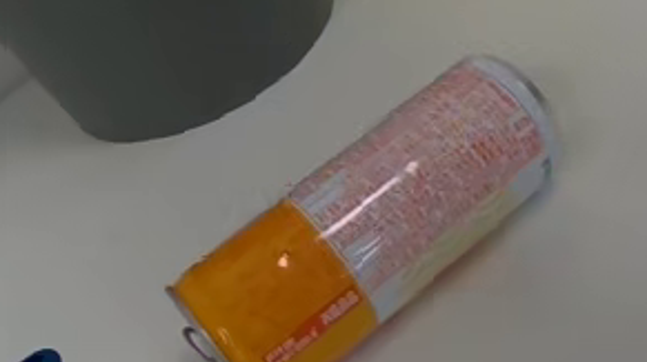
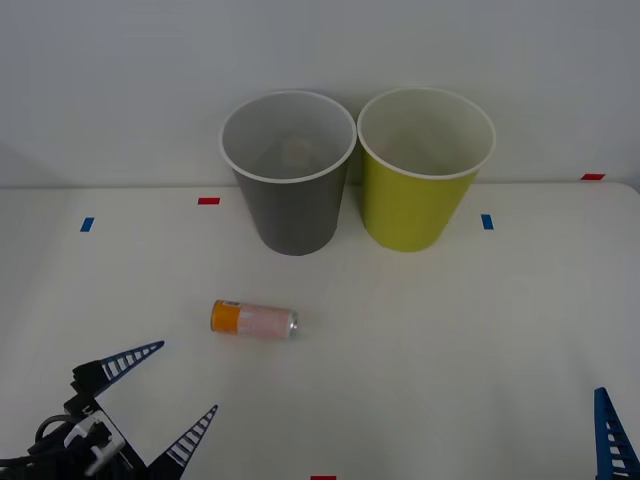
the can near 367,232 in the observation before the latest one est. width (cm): 5.1
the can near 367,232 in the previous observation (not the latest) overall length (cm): 13.4
